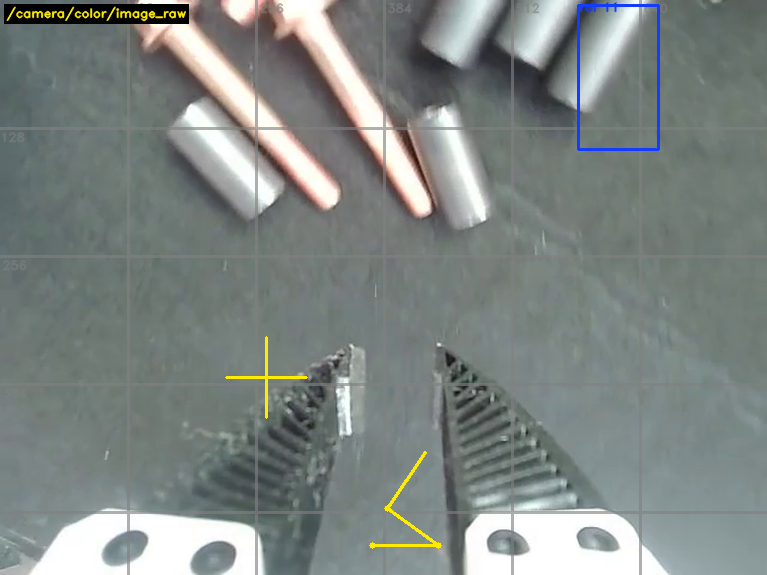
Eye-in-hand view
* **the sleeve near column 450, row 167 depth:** 16.9 cm
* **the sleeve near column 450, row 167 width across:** 1.8 cm
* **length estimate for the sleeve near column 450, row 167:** 4.0 cm
